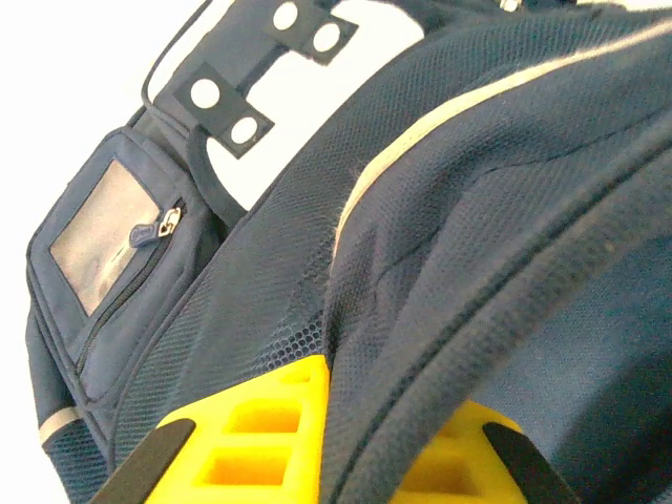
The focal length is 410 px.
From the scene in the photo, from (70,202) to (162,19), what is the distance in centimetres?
22.1

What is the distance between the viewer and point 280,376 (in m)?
0.079

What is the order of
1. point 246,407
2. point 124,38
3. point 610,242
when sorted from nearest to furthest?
point 610,242
point 246,407
point 124,38

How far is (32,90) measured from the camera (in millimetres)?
381

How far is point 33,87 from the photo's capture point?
38.0 centimetres

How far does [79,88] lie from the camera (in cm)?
40.0

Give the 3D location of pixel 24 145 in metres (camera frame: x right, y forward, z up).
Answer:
(-0.319, 0.418, 0.108)

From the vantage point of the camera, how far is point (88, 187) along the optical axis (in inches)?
10.41

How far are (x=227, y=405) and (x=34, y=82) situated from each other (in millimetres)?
442

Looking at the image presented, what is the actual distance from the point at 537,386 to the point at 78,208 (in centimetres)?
27.5

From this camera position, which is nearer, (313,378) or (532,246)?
(532,246)

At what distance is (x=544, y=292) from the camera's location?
0.162ft

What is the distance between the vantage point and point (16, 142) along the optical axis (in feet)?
1.352

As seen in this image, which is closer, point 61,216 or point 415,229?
point 415,229

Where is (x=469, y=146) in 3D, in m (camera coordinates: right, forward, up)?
(0.028, 0.084, 0.021)

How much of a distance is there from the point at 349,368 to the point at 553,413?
3.51 inches

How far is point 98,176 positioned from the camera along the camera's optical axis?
26.4 cm

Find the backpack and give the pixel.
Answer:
[473,210]
